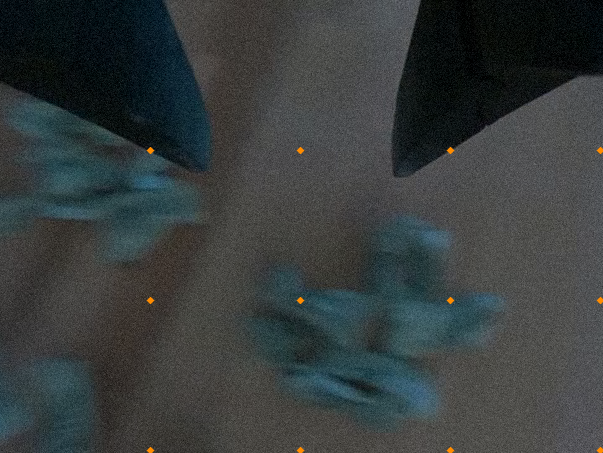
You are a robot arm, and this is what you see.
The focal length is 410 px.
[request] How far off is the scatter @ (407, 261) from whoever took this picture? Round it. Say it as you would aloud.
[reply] Twenty centimetres
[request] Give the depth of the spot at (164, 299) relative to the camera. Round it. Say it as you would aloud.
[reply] Twenty-two centimetres
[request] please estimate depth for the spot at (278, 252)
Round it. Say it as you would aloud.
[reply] Twenty-two centimetres
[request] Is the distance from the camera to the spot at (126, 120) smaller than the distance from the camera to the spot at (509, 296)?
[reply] Yes
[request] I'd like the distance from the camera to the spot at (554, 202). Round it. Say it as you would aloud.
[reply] Twenty centimetres
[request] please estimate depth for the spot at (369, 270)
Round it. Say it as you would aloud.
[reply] Twenty-one centimetres
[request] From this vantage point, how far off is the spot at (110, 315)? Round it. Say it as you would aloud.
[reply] Twenty-two centimetres
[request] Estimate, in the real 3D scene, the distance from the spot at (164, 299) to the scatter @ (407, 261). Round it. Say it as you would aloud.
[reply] Thirteen centimetres
